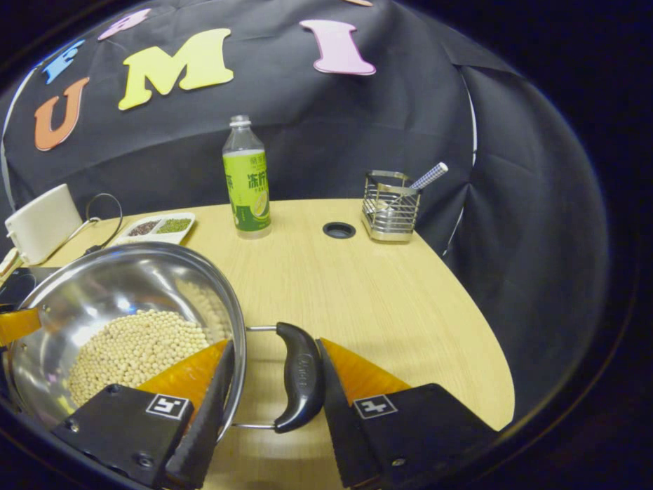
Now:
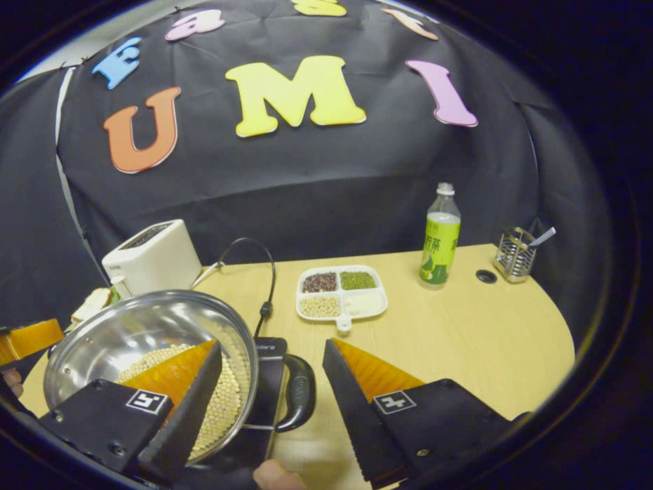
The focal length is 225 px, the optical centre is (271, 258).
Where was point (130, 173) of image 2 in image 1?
[45, 150]
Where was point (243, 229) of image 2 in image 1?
[120, 190]
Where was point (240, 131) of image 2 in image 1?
[121, 105]
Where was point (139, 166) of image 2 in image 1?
[51, 144]
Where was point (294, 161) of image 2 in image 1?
[159, 124]
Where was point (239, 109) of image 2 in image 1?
[124, 88]
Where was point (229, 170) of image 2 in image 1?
[110, 139]
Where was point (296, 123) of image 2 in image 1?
[166, 91]
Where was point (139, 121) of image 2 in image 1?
[57, 108]
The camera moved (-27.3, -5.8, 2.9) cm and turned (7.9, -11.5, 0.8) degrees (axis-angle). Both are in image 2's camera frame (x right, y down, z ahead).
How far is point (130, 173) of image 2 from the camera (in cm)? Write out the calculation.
Same point in image 1: (45, 150)
Lens distortion: too large to triangulate
Depth by eye ≈ 56.3 cm
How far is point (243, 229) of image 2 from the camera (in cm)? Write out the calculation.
Same point in image 1: (120, 190)
Lens distortion: too large to triangulate
Depth by eye ≈ 64.6 cm
